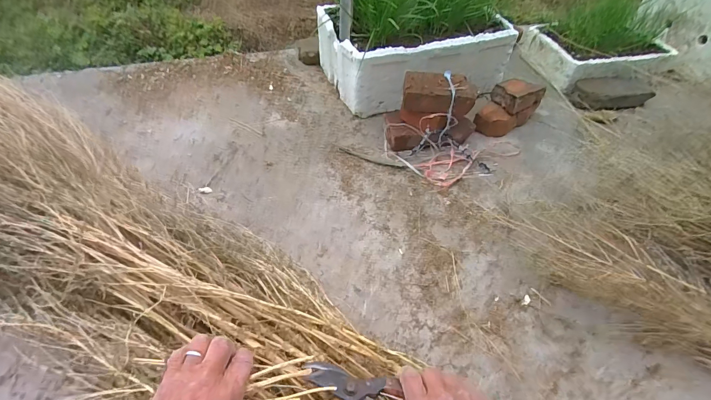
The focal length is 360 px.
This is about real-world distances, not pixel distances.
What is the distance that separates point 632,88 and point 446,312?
981 millimetres

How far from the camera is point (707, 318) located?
56.3 cm

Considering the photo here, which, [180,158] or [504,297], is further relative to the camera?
[180,158]

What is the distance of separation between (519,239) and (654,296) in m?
0.23

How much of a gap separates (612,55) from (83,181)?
1.38 meters

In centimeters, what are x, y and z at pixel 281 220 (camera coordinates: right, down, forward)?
(-16.1, 4.4, 77.7)

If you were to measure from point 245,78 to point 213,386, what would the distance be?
1054 mm

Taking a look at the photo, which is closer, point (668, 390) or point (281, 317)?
point (281, 317)

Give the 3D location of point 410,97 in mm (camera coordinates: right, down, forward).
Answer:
(134, -250, 874)

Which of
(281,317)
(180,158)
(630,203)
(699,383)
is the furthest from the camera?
(180,158)

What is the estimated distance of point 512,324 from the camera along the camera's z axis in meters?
0.62

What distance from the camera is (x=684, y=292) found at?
0.58 meters

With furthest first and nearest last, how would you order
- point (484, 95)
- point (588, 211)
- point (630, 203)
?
point (484, 95), point (588, 211), point (630, 203)

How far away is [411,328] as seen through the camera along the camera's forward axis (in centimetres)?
61.6

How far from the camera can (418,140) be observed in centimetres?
92.7

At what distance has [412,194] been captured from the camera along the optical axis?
837mm

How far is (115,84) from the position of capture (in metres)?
1.11

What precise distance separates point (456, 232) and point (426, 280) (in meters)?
0.15

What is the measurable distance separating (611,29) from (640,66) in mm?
138

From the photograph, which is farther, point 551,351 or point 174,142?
point 174,142

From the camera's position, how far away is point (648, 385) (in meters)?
0.57

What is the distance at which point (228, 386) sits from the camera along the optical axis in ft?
0.98

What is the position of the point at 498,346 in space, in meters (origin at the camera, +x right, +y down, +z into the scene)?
(0.237, 0.244, 0.595)
